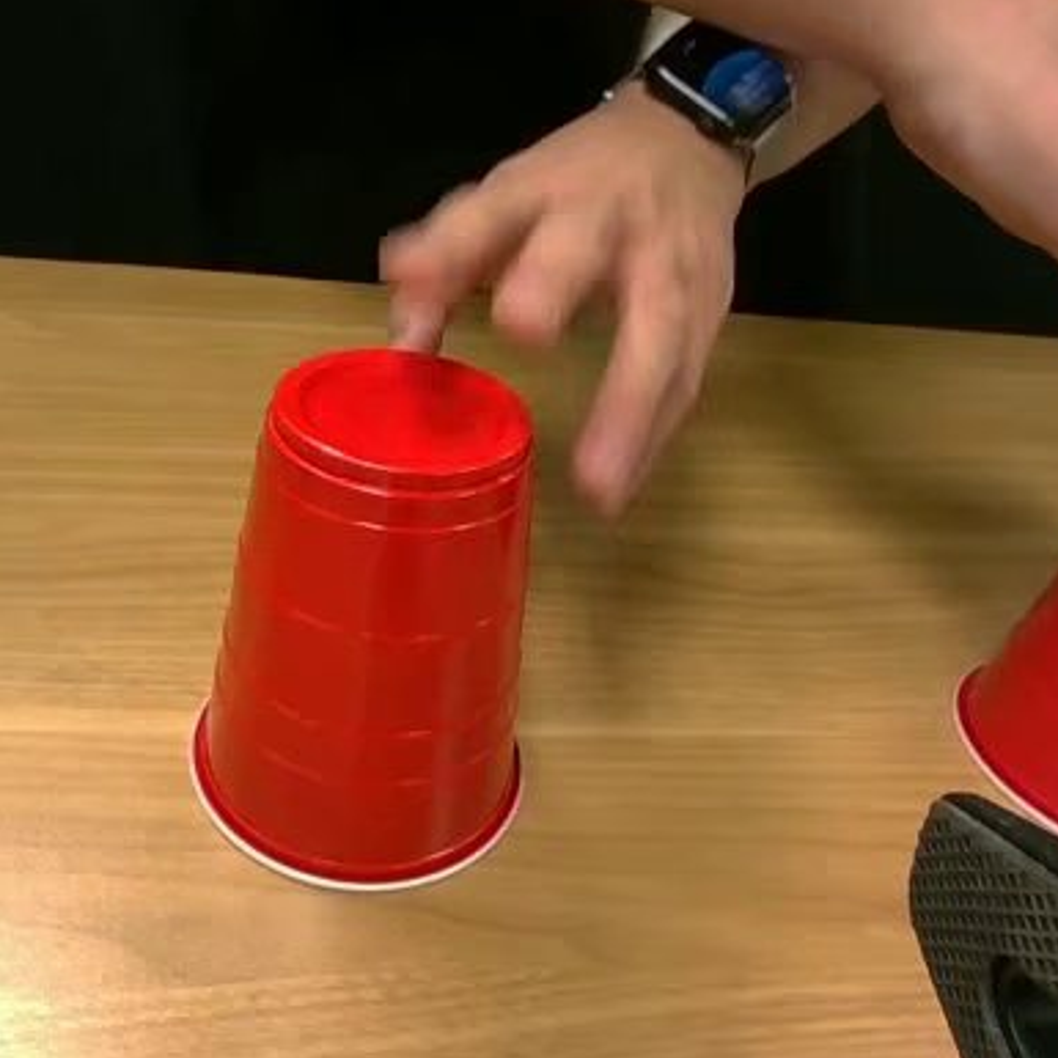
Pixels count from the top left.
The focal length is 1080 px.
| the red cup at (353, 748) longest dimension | 13.5cm. |
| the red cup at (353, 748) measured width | 7.1cm. |
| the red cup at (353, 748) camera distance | 25.6cm. |
